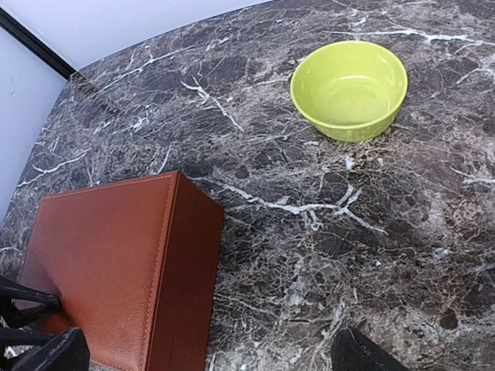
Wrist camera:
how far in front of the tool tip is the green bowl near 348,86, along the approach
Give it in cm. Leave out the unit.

24.8

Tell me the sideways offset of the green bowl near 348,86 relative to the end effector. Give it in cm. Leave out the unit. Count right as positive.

+14.7

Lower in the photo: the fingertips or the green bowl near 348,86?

the fingertips

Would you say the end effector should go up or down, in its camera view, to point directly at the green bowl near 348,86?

up

